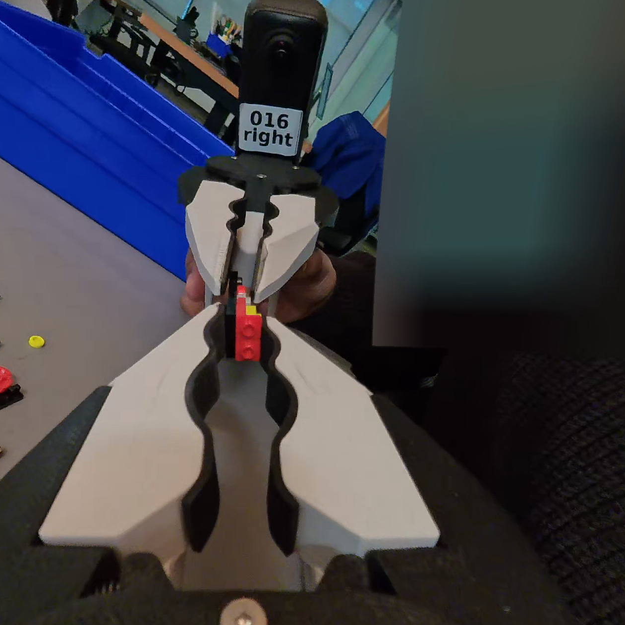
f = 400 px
The blue bin @ 63,124 has a depth from the camera of 32.9 cm.
In terms of distance to the camera, between the grey table @ 83,278 and the spot at pixel 242,469 the larger belongs to the grey table @ 83,278.
Checking the spot at pixel 98,64 against the spot at pixel 162,260, the one with less depth is the spot at pixel 162,260.
The camera sees the spot at pixel 138,153 at a depth of 33.9 cm.
